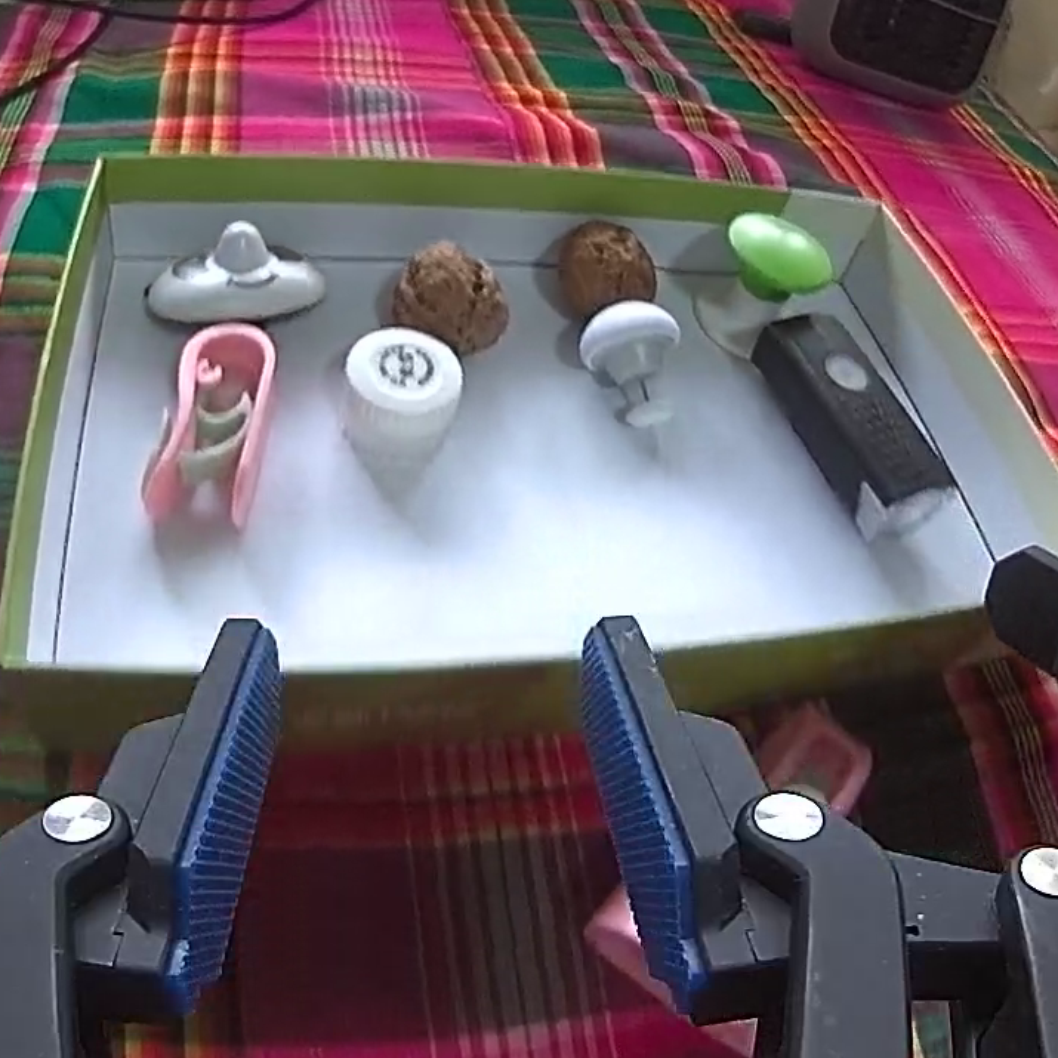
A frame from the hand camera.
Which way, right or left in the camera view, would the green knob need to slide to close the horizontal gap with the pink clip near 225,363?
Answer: left
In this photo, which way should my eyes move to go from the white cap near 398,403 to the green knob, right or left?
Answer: right
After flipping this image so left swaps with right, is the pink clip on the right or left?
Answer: right
